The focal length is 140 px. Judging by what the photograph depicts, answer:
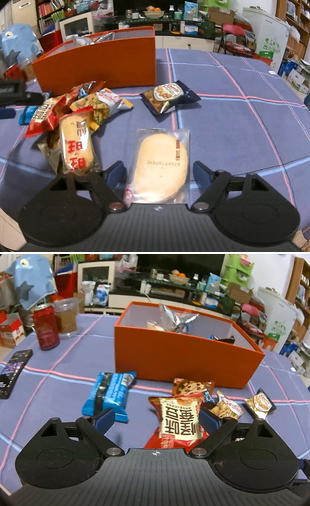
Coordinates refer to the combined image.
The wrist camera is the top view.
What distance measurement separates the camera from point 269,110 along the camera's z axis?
24.3cm

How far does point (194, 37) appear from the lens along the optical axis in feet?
4.194

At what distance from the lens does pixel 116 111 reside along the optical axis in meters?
0.217

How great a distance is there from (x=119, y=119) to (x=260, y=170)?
219 millimetres

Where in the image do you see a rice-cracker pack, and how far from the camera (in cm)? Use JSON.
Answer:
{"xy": [76, 143], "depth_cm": 13.7}

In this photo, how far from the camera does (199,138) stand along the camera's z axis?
19.3 cm

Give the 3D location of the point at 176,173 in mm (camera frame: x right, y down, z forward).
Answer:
(13, 36, 112)

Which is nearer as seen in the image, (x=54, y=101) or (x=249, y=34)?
(x=54, y=101)

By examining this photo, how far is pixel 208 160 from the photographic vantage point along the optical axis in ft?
0.556

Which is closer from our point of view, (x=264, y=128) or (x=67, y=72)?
(x=264, y=128)

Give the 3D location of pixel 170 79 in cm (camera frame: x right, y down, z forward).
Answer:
(2.1, -10.7, 30.5)

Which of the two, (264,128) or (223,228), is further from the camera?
(264,128)

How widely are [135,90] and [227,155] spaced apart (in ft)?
0.668

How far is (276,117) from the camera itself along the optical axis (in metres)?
0.227

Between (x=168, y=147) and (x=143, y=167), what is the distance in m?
0.028

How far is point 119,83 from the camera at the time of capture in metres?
0.274

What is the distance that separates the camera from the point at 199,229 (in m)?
0.045

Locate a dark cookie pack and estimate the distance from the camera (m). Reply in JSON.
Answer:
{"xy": [169, 97], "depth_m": 0.218}

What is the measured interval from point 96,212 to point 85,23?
1.944 m

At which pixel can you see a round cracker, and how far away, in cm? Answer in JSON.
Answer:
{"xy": [161, 164], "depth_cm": 11.6}

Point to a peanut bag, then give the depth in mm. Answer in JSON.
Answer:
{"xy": [100, 106], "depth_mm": 196}
